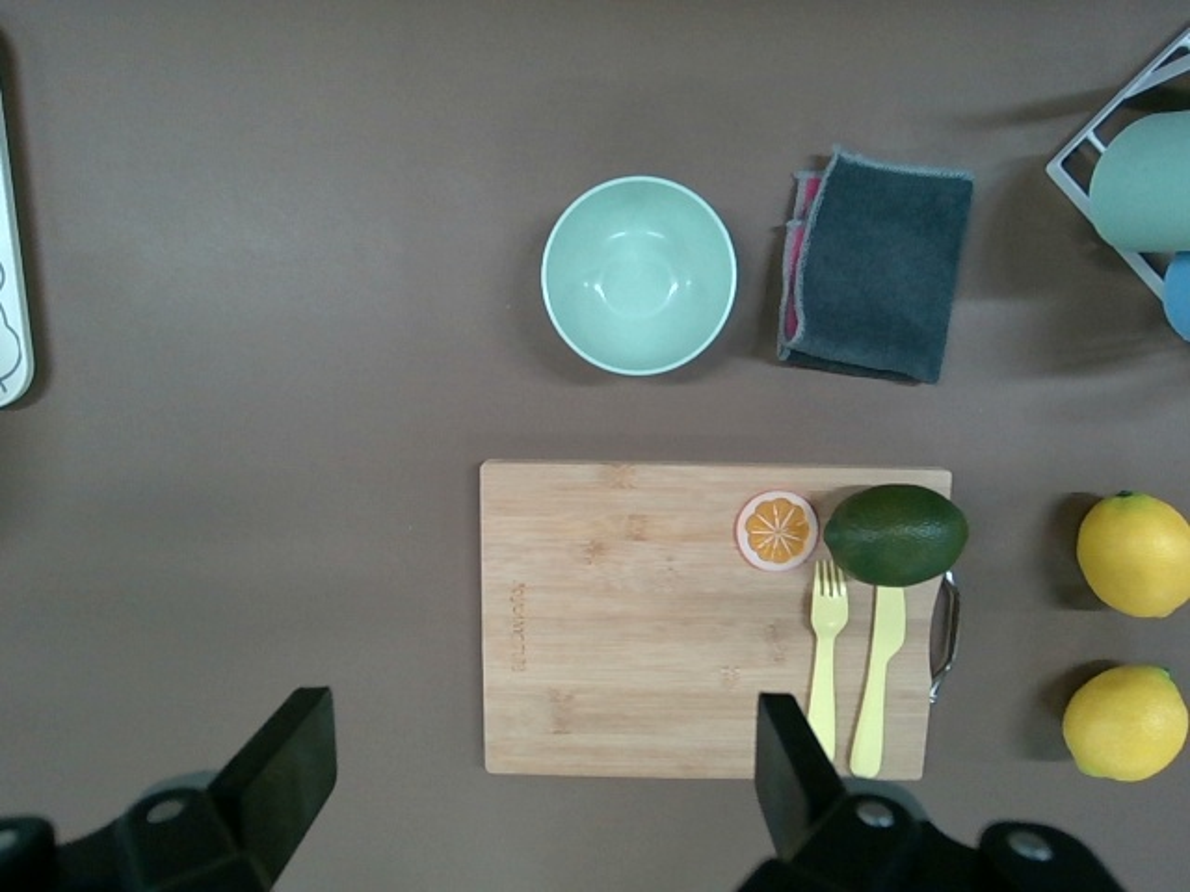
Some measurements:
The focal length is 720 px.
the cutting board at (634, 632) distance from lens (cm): 52
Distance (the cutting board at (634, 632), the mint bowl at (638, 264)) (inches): 10
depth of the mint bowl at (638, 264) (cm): 48
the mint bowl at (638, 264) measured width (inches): 5
